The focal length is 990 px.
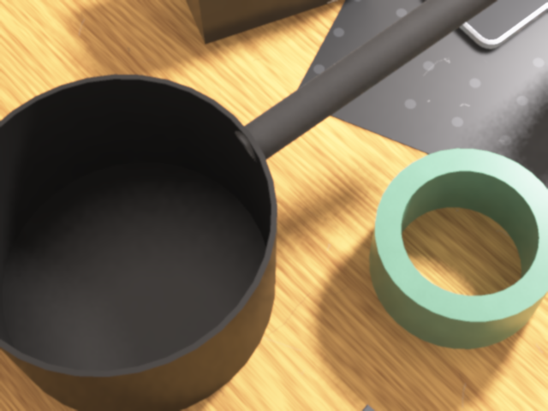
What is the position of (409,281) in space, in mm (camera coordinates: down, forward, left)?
(41, 536, -73)

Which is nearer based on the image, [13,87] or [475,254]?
[475,254]

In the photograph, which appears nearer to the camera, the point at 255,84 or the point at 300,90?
the point at 300,90

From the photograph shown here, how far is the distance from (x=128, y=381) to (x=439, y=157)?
0.720 feet

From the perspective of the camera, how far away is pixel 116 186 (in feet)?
2.017

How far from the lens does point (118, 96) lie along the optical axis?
1.824 ft

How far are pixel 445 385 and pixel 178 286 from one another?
164mm

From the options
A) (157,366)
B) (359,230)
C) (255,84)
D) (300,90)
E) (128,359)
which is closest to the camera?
(157,366)

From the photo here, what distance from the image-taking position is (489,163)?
0.567 m

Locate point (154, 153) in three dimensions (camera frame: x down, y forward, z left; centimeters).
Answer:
(-3.2, 61.1, 7.4)

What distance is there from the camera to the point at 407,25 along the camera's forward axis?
1.739ft

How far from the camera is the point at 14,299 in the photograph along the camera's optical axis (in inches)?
22.96

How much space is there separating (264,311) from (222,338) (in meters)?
0.057

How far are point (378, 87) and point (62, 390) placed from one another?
0.282 metres

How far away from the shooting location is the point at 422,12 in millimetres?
531

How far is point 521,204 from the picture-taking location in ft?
1.847

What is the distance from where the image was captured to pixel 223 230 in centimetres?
60.0
